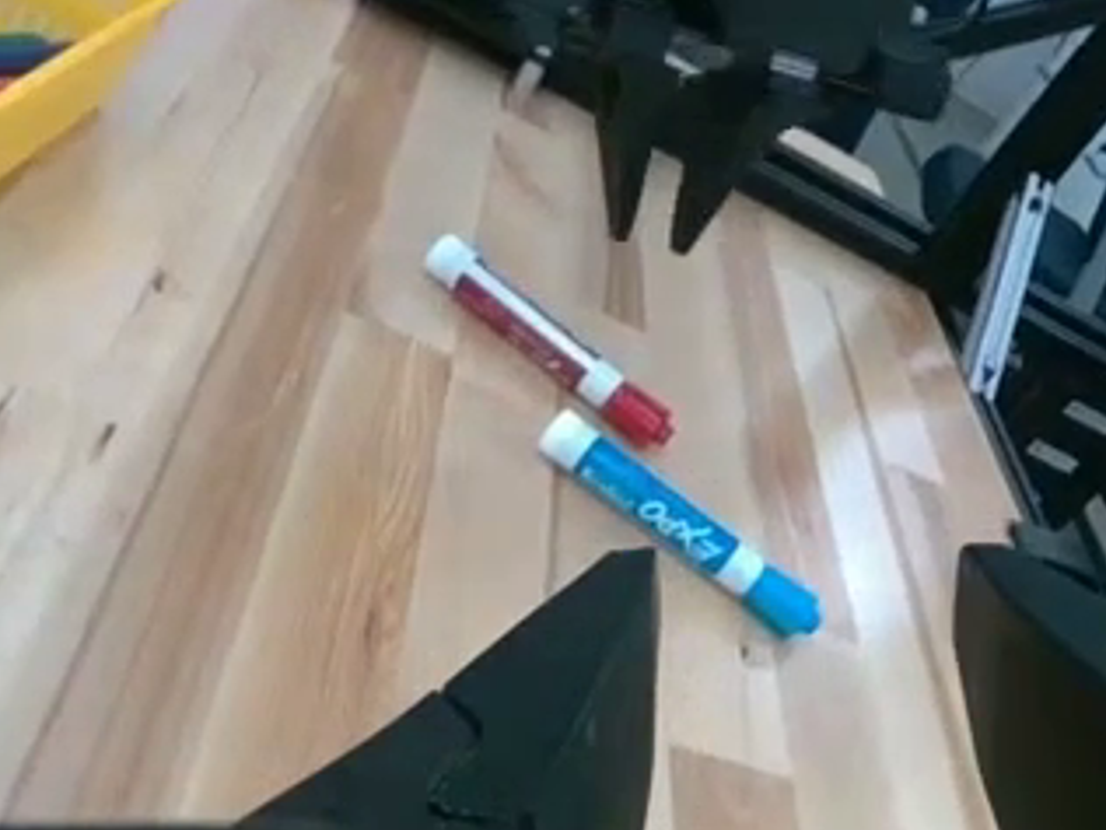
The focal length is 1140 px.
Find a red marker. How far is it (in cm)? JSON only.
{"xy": [642, 418], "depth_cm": 45.4}
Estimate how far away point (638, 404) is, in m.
0.456
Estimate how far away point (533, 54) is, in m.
0.656
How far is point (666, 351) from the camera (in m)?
0.530
